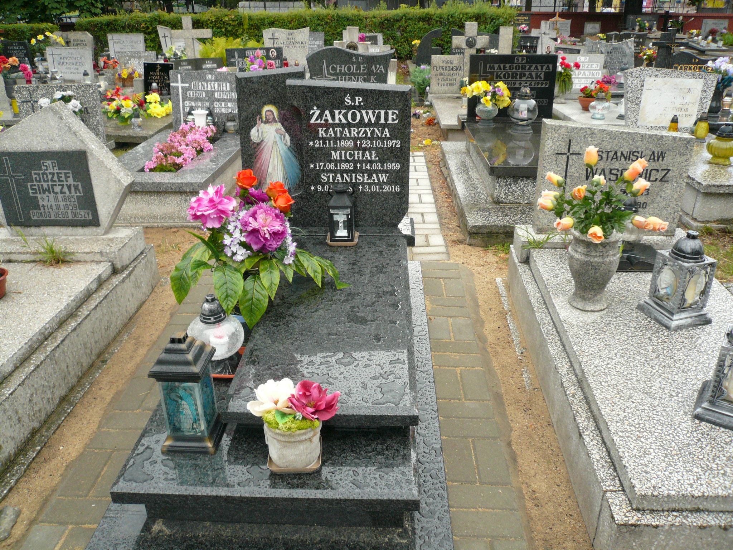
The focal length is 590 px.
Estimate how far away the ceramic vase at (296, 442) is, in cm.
168.0
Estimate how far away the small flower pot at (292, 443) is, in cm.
168.0
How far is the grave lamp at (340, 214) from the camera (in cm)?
269.5
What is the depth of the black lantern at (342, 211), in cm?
269.5
